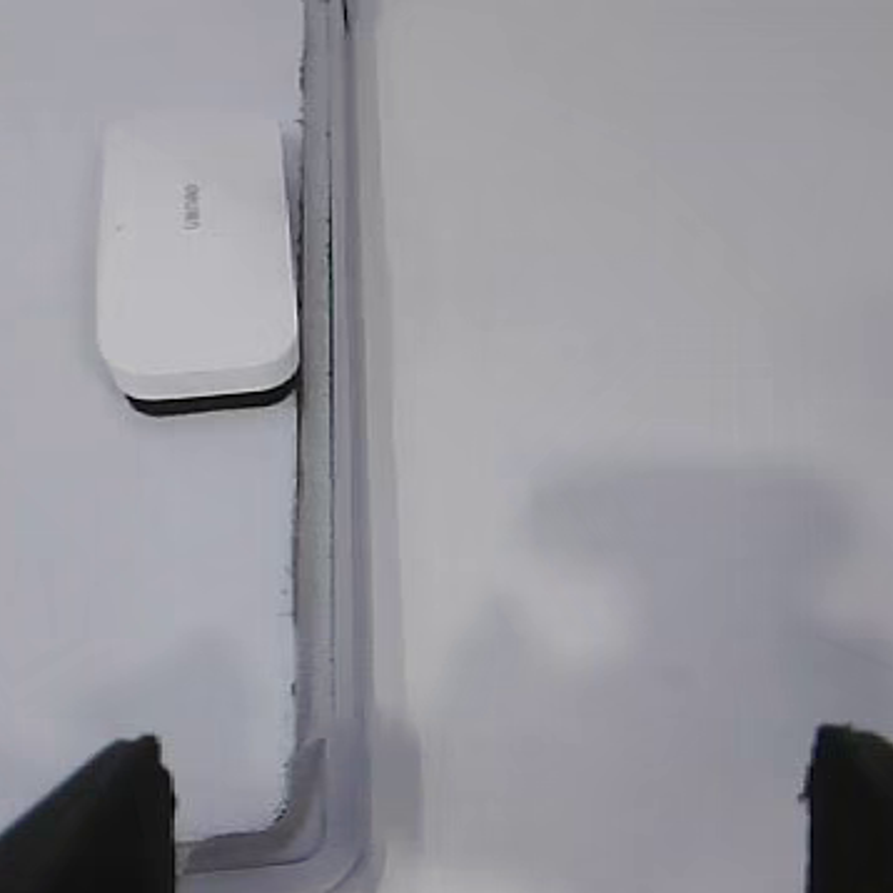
(1) Looking at the picture, what's the actual width of the white eraser?
Solution: 2.5 inches
